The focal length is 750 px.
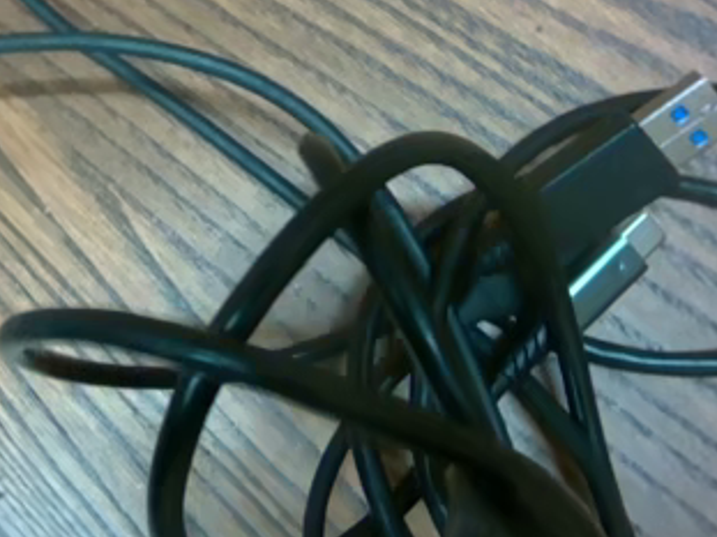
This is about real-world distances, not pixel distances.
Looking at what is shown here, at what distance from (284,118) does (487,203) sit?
0.178 feet

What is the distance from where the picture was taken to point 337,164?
0.16 metres

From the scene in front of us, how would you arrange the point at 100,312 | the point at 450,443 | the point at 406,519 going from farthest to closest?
the point at 406,519
the point at 100,312
the point at 450,443

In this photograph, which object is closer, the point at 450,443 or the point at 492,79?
the point at 450,443

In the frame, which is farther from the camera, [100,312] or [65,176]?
[65,176]

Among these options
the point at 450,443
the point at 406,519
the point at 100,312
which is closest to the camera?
the point at 450,443

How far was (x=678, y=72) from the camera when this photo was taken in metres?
0.18

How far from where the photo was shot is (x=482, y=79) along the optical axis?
7.04 inches

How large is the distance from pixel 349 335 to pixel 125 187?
6.4cm

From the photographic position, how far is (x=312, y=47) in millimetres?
179

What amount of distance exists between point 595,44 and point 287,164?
0.246 ft

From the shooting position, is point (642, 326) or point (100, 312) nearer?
point (100, 312)

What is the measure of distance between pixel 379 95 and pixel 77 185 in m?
0.08

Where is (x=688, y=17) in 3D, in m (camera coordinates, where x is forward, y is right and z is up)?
(0.182, 0.073, 0.057)

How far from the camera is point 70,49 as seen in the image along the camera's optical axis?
0.578 feet

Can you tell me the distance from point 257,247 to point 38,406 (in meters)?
0.06

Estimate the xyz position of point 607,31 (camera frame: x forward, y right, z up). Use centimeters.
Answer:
(18.1, 5.5, 5.4)

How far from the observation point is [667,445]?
0.558 feet

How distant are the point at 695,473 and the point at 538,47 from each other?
9.7cm

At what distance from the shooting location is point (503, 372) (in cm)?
15.8

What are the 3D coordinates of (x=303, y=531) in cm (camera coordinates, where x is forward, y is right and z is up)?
(16.5, -1.3, -5.7)

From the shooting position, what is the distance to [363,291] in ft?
0.56

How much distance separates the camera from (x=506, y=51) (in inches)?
7.08
